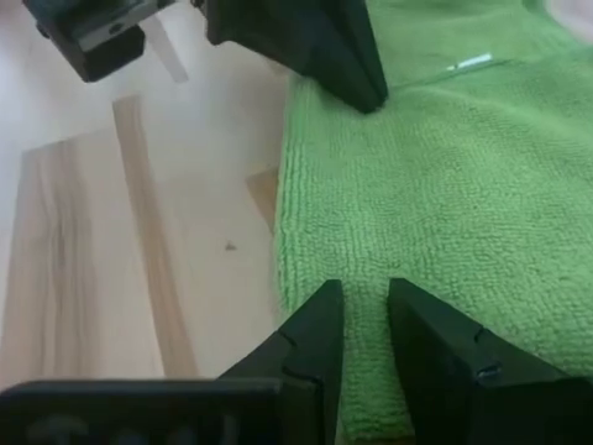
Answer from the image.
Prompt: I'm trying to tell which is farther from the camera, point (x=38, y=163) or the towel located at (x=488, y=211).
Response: Point (x=38, y=163).

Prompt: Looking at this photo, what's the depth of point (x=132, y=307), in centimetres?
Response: 13 centimetres.

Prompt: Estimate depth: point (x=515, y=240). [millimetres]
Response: 116 millimetres.

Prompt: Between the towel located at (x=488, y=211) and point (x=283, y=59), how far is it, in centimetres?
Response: 12 centimetres.

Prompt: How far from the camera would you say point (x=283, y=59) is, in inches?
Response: 7 inches.

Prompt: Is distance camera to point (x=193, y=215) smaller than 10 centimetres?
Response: No.

